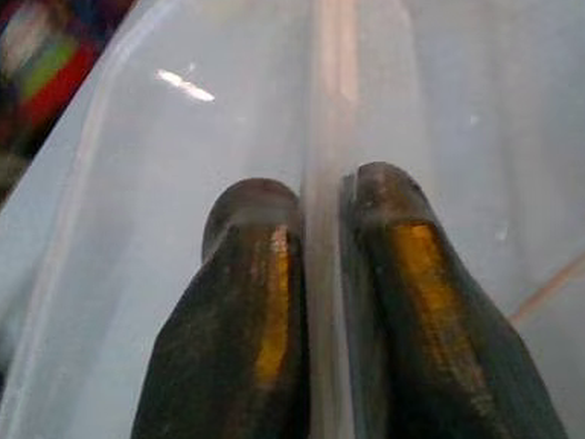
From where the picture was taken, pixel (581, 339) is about 0.112 metres away.
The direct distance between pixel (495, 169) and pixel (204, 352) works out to 0.101 metres.
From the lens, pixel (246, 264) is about 0.070 metres away.
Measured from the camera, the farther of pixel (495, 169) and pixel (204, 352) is pixel (495, 169).
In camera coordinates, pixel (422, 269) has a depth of 0.068 metres.
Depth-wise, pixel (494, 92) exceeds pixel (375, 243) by 0.079 metres.
